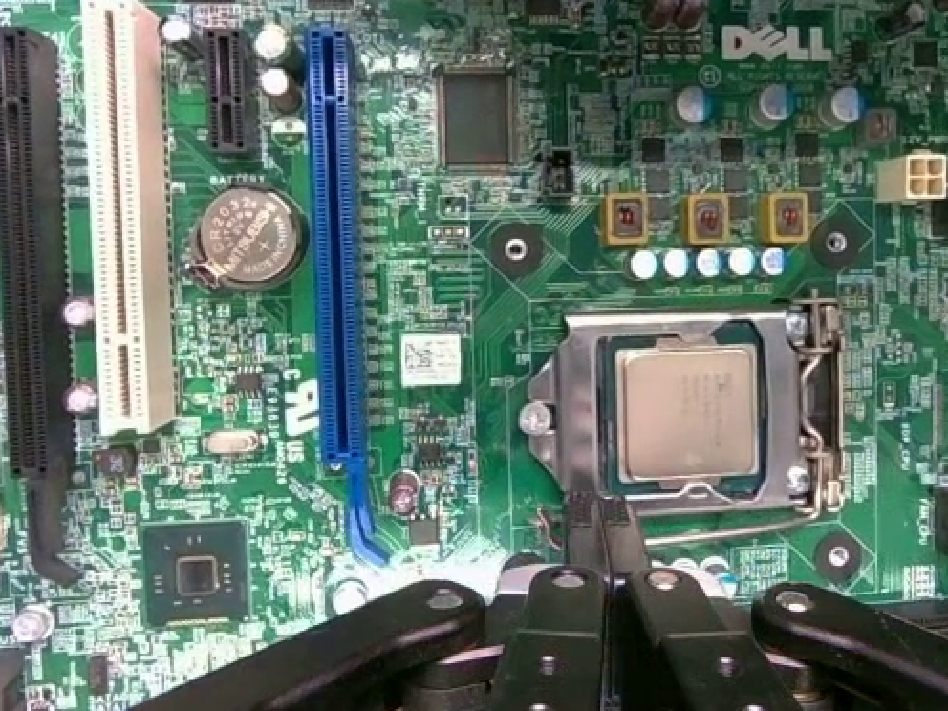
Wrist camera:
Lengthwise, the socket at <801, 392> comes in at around seventy-five millimetres.
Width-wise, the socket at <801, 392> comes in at forty-six millimetres.
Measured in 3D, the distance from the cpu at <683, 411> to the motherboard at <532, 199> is fifty-eight millimetres.
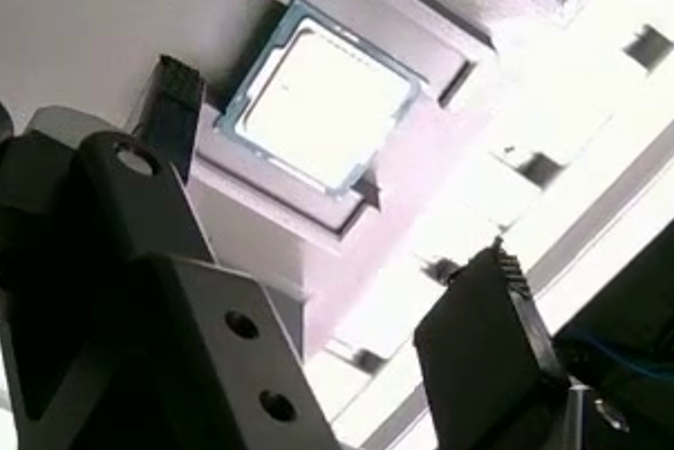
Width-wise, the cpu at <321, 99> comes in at thirty-seven millimetres.
